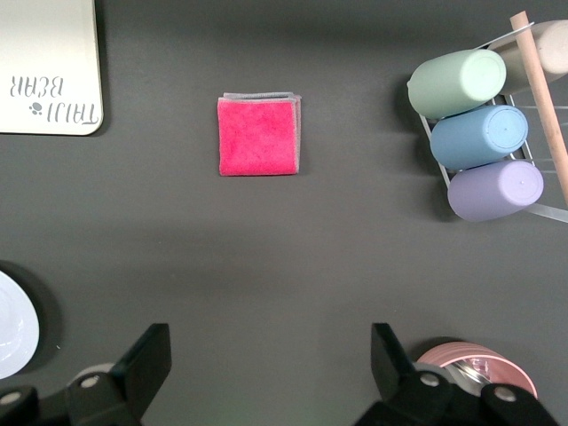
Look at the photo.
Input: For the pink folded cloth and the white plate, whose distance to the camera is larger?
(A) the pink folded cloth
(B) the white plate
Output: (B)
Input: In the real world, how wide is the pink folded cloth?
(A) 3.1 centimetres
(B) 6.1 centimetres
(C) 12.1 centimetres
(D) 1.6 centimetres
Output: (C)
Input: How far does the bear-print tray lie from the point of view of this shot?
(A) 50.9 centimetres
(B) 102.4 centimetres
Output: (A)
